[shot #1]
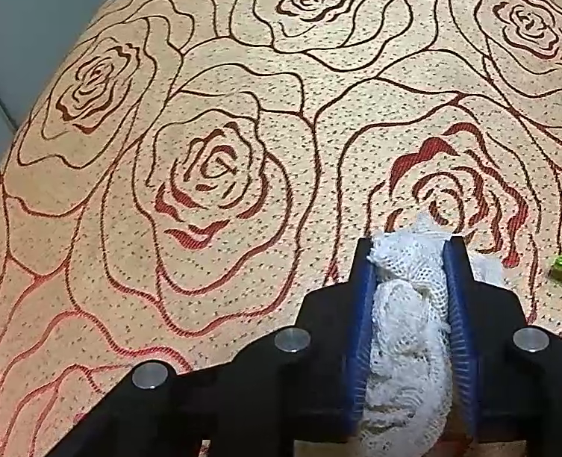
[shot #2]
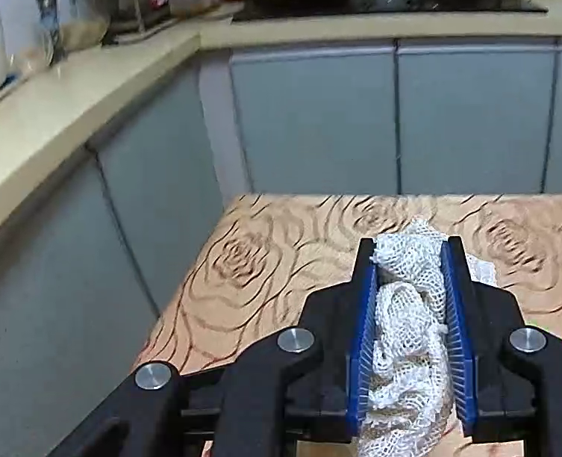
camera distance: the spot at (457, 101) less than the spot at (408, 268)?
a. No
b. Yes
a
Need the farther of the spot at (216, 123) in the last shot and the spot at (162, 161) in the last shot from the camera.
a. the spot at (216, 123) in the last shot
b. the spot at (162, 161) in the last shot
a
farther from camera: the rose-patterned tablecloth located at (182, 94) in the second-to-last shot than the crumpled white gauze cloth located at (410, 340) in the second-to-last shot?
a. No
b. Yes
b
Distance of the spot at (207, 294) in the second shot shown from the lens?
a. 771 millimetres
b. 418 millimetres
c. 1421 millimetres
b
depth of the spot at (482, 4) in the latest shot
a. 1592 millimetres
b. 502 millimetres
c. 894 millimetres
c
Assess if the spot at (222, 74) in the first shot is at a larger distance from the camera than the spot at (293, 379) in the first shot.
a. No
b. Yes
b
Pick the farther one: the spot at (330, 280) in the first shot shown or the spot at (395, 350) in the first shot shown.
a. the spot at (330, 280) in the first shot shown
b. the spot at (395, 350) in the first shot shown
a
